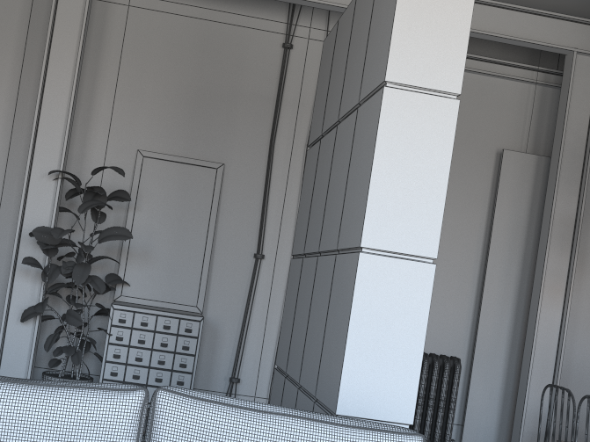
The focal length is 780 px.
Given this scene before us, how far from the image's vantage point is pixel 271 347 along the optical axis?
7.33m

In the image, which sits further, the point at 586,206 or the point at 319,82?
the point at 586,206

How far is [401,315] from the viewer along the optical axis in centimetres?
383

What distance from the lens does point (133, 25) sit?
7310mm

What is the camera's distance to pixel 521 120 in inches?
311

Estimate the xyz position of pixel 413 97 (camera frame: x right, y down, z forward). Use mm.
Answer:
(577, -600, 3906)

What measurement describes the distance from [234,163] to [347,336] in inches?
152

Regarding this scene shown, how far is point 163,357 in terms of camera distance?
650 centimetres

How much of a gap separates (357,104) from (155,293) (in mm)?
3358

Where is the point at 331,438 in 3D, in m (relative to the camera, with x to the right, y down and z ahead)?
(0.13, 0.78, 2.77)

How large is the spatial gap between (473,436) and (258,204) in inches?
118

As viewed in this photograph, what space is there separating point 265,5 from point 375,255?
4.37 m

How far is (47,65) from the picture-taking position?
257 inches

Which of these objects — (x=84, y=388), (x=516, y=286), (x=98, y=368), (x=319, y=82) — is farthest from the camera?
(x=516, y=286)

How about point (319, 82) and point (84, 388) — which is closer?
point (84, 388)

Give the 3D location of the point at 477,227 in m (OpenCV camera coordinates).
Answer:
(1.77, 0.07, 7.75)

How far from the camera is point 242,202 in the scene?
24.2 feet

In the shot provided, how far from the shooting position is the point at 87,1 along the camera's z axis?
21.5 feet

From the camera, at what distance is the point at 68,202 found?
280 inches

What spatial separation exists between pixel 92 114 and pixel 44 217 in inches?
48.8

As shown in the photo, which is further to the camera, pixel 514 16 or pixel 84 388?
pixel 514 16

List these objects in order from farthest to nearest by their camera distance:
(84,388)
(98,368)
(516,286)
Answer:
(516,286), (98,368), (84,388)

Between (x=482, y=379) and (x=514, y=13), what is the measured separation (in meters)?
3.37
